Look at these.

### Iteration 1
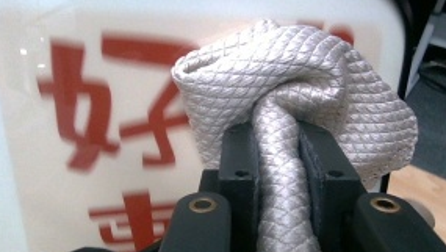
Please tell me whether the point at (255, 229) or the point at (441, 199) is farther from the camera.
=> the point at (441, 199)
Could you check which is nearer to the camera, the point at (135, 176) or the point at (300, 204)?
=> the point at (300, 204)
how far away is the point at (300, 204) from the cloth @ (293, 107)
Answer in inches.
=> roughly 1.1 inches

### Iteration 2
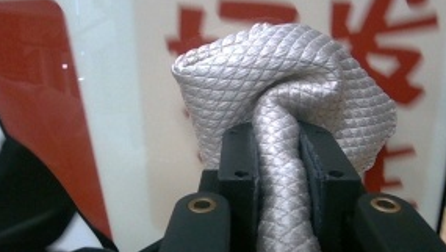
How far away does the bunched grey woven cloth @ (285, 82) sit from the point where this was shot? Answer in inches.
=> roughly 3.8 inches
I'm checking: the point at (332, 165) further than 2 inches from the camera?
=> yes

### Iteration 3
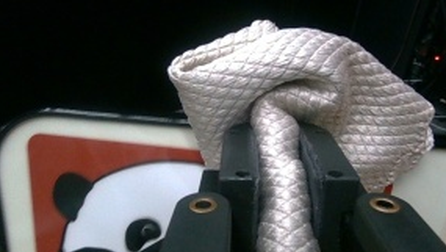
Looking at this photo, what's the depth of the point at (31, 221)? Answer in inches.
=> roughly 5.7 inches
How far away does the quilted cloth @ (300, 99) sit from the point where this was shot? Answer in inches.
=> roughly 3.6 inches
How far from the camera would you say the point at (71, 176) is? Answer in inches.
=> roughly 5.3 inches
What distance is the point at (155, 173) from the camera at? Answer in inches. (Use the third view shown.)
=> roughly 5.0 inches

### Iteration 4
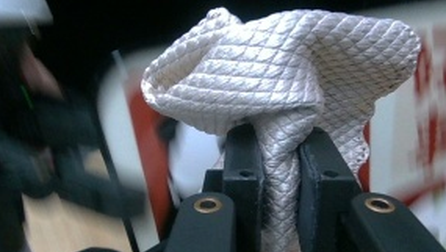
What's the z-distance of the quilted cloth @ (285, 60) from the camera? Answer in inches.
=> roughly 3.3 inches
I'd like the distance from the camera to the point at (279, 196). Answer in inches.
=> roughly 3.5 inches
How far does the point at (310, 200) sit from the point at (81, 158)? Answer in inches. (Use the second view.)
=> roughly 3.7 inches
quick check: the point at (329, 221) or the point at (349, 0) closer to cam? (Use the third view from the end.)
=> the point at (329, 221)
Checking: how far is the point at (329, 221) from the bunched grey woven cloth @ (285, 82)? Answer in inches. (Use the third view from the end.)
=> roughly 1.6 inches
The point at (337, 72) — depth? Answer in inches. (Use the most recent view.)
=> roughly 3.6 inches
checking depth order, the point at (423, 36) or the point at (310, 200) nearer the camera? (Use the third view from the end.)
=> the point at (310, 200)
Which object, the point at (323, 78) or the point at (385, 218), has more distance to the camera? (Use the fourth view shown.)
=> the point at (323, 78)
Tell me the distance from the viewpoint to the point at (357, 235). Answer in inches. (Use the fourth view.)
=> roughly 2.6 inches
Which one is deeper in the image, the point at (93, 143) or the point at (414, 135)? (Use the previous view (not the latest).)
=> the point at (93, 143)
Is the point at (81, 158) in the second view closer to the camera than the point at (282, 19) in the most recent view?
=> no
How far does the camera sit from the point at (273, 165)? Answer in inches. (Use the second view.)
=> roughly 3.5 inches
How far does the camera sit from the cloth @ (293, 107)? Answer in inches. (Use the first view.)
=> roughly 3.8 inches
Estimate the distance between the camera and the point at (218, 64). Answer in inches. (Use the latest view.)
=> roughly 3.5 inches
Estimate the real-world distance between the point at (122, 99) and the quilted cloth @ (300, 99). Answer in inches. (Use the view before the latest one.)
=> roughly 55.6 inches
